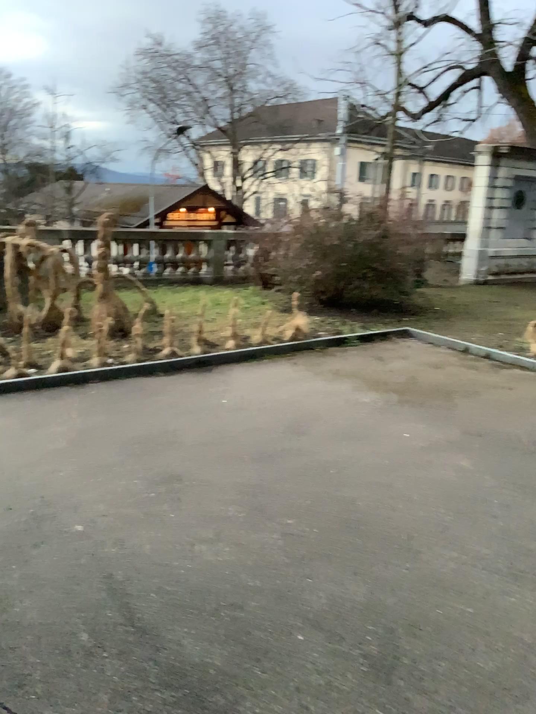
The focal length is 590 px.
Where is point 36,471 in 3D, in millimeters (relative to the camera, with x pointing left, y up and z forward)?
(1292, -685, 3328)

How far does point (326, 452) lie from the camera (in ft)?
12.3

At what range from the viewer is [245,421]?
13.8 feet

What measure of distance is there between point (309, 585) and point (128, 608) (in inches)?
28.6

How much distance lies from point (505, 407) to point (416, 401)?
684mm

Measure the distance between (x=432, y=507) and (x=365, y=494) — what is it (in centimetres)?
35

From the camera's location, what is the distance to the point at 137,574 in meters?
2.46

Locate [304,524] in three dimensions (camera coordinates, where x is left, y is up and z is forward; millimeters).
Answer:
(-182, -855, 2898)

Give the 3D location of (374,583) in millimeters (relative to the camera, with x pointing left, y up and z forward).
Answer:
(-446, -973, 2471)

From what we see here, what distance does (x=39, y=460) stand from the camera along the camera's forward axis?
3.46 meters

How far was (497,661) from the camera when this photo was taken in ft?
6.81

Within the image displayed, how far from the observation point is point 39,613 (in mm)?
2201

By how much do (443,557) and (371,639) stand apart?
2.20 ft

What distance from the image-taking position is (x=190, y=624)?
2186mm

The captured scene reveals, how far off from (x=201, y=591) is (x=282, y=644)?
419mm

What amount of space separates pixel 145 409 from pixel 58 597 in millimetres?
2114

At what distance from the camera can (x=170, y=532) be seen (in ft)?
9.12

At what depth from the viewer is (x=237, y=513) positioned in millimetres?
2973
